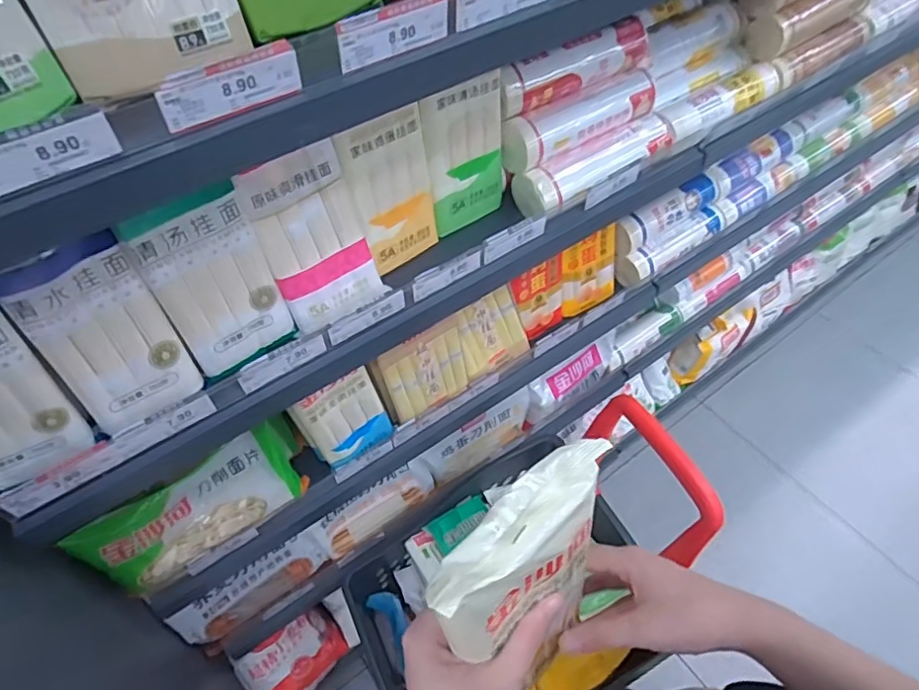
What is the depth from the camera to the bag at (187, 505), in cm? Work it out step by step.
Edges: (78, 559), (293, 433)
Real size parallel to the image plane ≈ 34.7 cm
Size in the image = √((293 - 78)² + (559 - 433)²) = 249 px
Focal length ≈ 590 px
Distance = focal length · real size / size in the image = 590 · 34.7 / 249 = 82.2 cm
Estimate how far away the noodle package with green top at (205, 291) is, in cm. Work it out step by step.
Edges: (167, 203), (242, 365)
Real size parallel to the image plane ≈ 18.4 cm
Size in the image = √((242 - 167)² + (365 - 203)²) = 179 px
Distance = focal length · real size / size in the image = 590 · 18.4 / 179 = 60.6 cm
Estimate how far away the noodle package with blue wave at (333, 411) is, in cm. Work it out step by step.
Edges: (306, 441), (381, 399)
Real size parallel to the image plane ≈ 12.3 cm
Size in the image = √((381 - 306)² + (441 - 399)²) = 86 px
Distance = focal length · real size / size in the image = 590 · 12.3 / 86 = 84.4 cm
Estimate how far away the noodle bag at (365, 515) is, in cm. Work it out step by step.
Edges: (321, 546), (429, 470)
Real size parallel to the image plane ≈ 25.4 cm
Size in the image = √((429 - 321)² + (546 - 470)²) = 132 px
Distance = focal length · real size / size in the image = 590 · 25.4 / 132 = 113.5 cm
